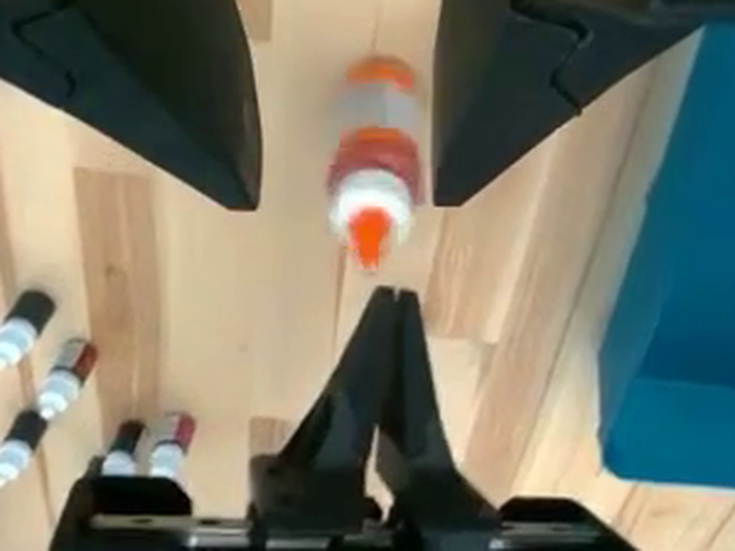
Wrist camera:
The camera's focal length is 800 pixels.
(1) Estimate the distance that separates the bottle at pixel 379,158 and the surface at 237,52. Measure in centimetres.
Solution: 18.4 centimeters or so.
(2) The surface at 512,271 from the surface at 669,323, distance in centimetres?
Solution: Around 9.2 centimeters, point to point.
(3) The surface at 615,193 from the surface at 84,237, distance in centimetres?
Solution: My estimate is 26.2 centimeters.
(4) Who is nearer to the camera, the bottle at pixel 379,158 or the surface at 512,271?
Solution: It looks like the bottle at pixel 379,158 is nearer.
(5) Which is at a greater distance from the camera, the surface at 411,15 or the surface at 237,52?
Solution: The surface at 411,15.
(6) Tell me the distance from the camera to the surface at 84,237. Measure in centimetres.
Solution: The surface at 84,237 sits about 40.9 centimeters away.
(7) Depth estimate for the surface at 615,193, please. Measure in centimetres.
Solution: It's 37.3 centimeters away.
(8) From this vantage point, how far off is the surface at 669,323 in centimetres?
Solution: Roughly 41.5 centimeters from the viewpoint.
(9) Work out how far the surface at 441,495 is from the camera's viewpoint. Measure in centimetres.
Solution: Around 24.7 centimeters.
